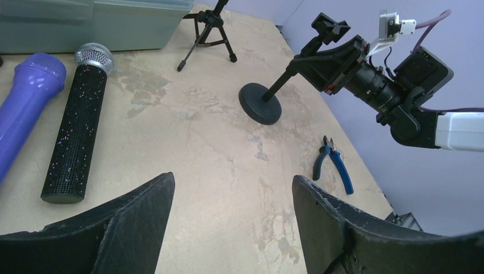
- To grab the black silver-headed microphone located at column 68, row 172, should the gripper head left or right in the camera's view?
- Left
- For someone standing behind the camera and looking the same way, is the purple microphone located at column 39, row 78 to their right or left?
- Left
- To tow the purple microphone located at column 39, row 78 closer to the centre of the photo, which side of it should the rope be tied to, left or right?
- Right
